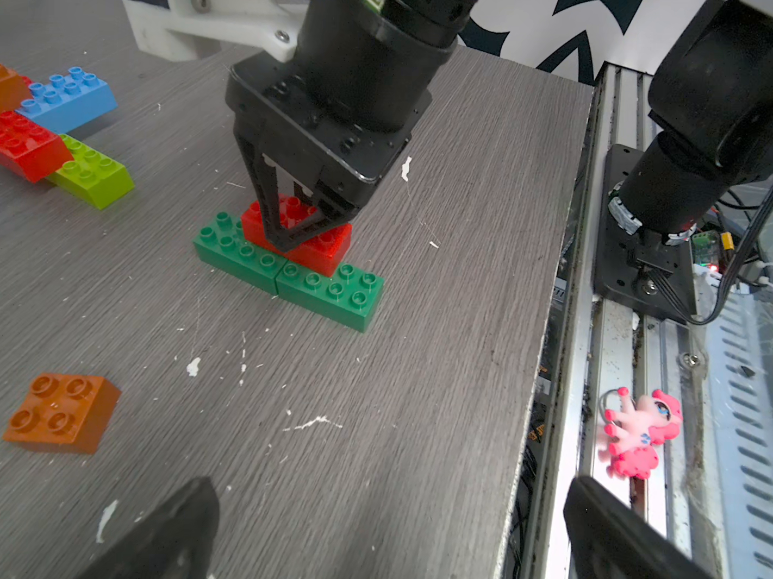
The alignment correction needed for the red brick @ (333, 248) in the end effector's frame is 3.2 cm left and 0.8 cm up.
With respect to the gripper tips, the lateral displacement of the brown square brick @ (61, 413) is 15.4 cm left.
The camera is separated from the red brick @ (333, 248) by 23.0 cm.
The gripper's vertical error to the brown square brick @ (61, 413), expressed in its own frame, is 3.8 cm down.
